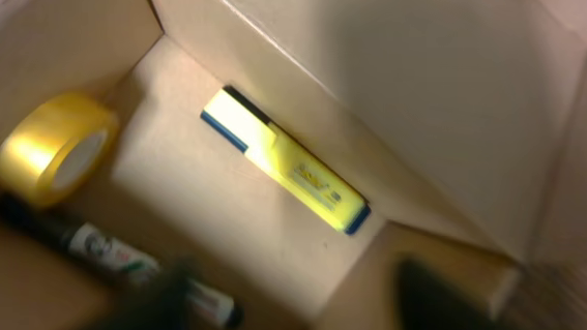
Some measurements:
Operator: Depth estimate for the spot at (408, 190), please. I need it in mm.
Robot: 147mm
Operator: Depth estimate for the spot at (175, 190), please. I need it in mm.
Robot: 197mm
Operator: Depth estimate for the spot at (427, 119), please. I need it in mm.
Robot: 127mm
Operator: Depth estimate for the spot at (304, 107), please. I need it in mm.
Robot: 144mm
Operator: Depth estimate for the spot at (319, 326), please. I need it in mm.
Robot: 210mm
